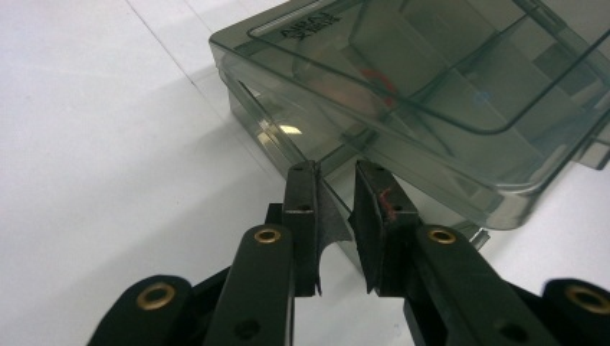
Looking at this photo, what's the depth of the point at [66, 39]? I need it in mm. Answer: 191 mm.
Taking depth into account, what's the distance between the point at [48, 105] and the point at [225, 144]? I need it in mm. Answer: 96 mm.
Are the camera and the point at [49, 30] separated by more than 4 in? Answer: Yes.
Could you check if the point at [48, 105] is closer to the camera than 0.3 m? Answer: Yes.
